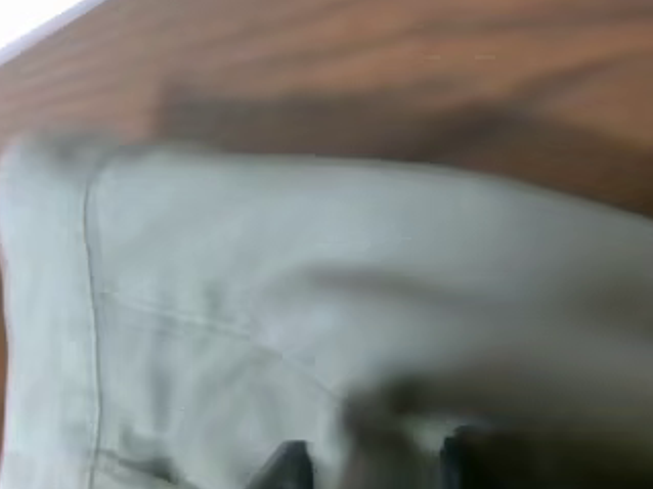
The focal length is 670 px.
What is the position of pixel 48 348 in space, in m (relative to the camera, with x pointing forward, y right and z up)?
(0.186, -0.075, -0.028)

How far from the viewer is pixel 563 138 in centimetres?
9.4

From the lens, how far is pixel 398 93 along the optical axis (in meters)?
0.12

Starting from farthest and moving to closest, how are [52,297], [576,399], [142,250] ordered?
1. [52,297]
2. [142,250]
3. [576,399]

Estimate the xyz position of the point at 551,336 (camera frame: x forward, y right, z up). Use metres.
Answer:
(0.086, 0.030, -0.012)

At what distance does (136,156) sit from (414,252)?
0.09m

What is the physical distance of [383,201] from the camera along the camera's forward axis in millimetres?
112

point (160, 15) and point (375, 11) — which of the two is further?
point (160, 15)

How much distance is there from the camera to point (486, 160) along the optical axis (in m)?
0.10

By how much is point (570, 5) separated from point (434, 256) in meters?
0.04

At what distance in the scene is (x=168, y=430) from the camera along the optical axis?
144 millimetres

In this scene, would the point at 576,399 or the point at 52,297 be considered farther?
the point at 52,297

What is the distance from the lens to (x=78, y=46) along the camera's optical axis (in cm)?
22.4

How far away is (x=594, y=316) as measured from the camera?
3.27 inches

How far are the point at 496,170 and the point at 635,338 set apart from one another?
0.03 m

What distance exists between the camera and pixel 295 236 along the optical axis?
12.5 centimetres

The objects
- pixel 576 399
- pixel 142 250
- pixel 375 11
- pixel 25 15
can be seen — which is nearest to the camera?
pixel 576 399

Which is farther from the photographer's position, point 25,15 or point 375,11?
point 25,15

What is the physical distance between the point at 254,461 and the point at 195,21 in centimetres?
11.1

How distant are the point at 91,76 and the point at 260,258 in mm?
116

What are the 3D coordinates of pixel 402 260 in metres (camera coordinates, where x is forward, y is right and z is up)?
(0.106, 0.012, -0.003)

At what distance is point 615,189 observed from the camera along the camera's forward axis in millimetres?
87
